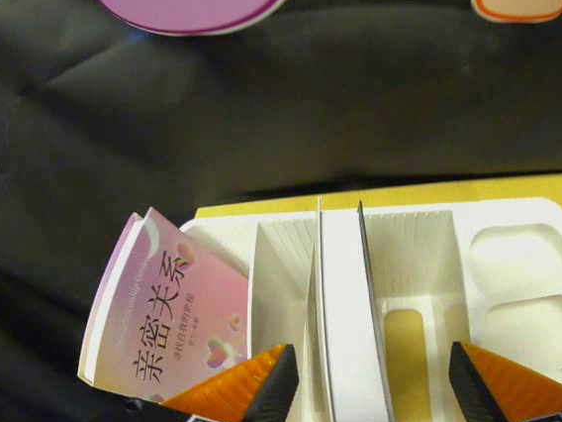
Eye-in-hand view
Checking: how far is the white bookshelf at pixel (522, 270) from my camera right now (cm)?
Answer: Looks like 18.8 cm.
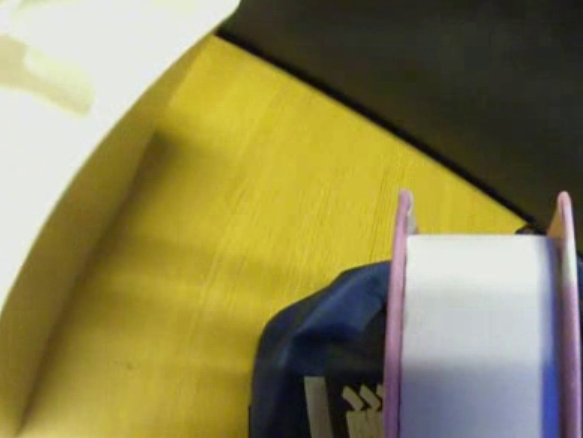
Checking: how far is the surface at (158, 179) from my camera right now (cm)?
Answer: Looks like 37.8 cm.
